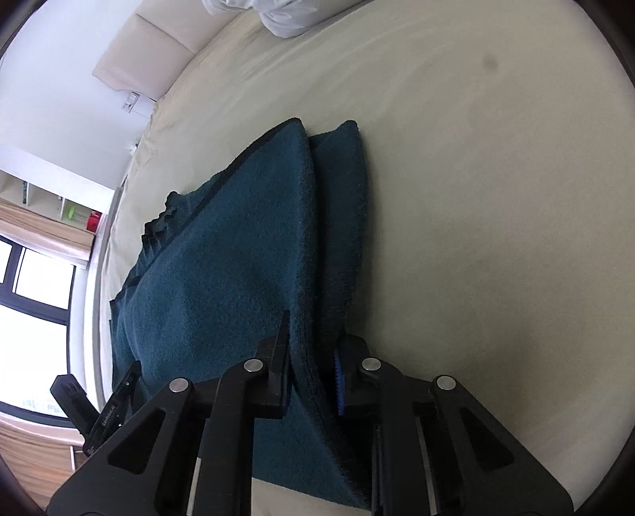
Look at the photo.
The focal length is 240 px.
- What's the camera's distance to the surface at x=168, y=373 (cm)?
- 18.9 cm.
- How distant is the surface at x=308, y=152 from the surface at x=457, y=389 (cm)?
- 16.1 cm.
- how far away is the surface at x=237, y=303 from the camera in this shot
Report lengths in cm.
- 15.9 cm.
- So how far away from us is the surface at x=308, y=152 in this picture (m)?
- 0.161 m.
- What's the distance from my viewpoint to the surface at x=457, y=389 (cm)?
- 6.2 cm.
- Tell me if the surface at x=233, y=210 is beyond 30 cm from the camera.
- No.
